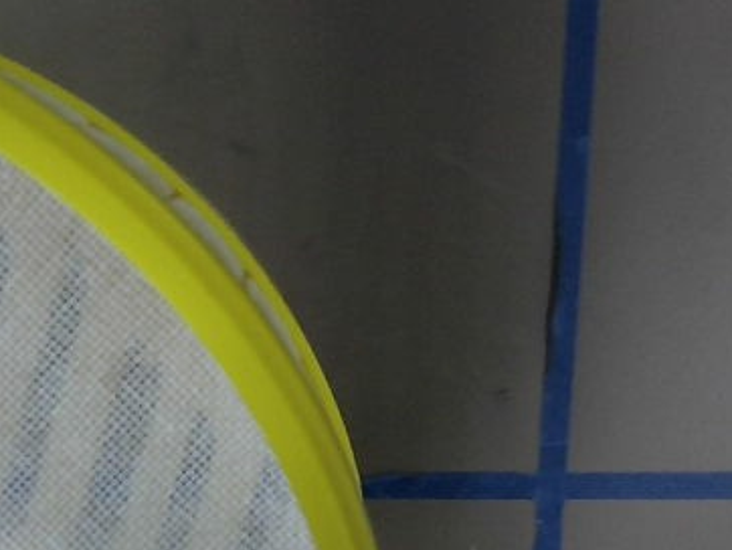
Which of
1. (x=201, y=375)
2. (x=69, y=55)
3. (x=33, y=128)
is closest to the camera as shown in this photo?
(x=33, y=128)

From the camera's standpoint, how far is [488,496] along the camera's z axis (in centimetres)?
32.4

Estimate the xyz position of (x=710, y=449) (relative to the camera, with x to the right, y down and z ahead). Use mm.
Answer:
(118, 60, 328)

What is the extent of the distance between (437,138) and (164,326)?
0.177 metres

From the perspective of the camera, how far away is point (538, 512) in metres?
0.327

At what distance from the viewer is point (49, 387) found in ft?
0.484

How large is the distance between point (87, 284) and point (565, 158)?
20.2cm

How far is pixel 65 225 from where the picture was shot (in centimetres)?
13.9

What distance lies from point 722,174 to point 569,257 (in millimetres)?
56

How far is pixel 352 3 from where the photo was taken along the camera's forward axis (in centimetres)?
29.7

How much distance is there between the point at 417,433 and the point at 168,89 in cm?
14.0

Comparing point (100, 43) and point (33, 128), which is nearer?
point (33, 128)

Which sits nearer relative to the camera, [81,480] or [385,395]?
[81,480]

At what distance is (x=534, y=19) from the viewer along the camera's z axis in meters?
0.302

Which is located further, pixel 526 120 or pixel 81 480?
pixel 526 120

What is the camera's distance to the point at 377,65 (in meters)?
0.300

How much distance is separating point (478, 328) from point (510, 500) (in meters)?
0.062

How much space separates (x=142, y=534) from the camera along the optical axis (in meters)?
0.153

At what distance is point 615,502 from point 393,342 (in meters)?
0.097

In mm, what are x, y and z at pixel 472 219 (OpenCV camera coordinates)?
(34, -18, 310)

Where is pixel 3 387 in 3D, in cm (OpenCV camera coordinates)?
(-5.9, 1.8, 14.7)

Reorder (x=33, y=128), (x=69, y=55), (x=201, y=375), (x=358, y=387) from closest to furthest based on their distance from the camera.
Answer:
(x=33, y=128)
(x=201, y=375)
(x=69, y=55)
(x=358, y=387)

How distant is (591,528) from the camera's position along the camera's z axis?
1.080ft
